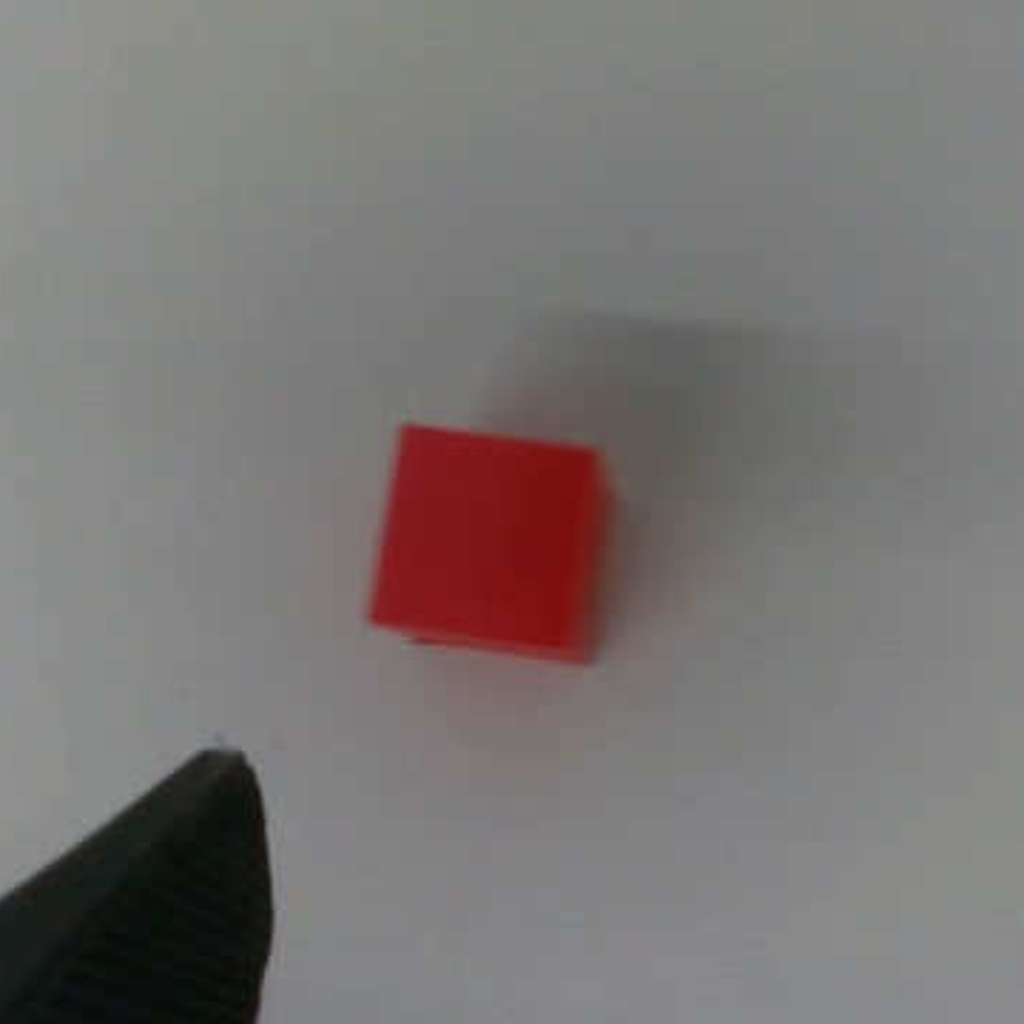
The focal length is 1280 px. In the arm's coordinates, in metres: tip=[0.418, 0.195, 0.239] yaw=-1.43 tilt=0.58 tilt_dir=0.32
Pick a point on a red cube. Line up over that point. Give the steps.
Red cube: pixel (490, 541)
Going straight down, the gripper lands at: (711, 816)
Gap right in the picture ≈ -0.046 m
Gap up in the picture ≈ 0.059 m
Picture right, in the arm's axes = (cos(yaw), sin(yaw)) = (cos(-1.43), sin(-1.43)) = (0.140, -0.990)
Picture up, in the arm's axes = (-sin(yaw), cos(yaw)) = (0.990, 0.140)
Move = gap right × picture right + gap up × picture up = -0.046 × (0.140, -0.990) + 0.059 × (0.990, 0.140) = (0.052, 0.054) m
Goal = tip + move = (0.418, 0.195) + (0.052, 0.054) = (0.470, 0.249) m
Length of the move = √(0.052² + 0.054²) = 0.075 m
Lined up already (within 0.02 m)? 0.075 ≥ 0.02, so no
